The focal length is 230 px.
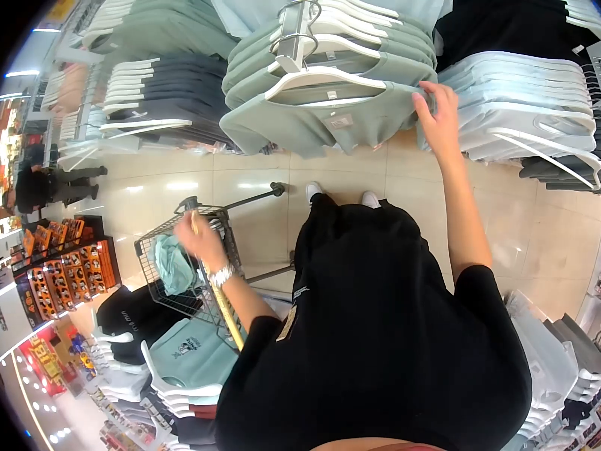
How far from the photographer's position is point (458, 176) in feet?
1.01

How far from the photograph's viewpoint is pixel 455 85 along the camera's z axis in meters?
0.35

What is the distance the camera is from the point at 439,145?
0.31m

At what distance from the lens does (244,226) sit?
166.8 centimetres

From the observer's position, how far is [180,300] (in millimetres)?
1082

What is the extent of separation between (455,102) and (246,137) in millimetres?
477

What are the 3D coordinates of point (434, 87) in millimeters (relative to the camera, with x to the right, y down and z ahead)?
(207, -228, 278)

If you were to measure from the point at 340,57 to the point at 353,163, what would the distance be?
1019 mm

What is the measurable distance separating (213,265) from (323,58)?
0.46 metres

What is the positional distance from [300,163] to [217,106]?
92.1 centimetres

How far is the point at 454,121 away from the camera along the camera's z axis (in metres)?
0.29

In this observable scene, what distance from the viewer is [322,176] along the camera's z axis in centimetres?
140.5

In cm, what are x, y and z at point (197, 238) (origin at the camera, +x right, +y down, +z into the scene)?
(-21.5, 2.5, 44.5)

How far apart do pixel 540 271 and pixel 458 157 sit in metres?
1.97

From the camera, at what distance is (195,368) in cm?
77.5

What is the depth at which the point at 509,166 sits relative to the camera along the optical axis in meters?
0.97

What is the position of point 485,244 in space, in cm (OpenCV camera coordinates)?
(31.6, 2.9, 30.4)

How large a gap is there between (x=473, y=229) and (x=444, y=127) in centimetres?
17.5
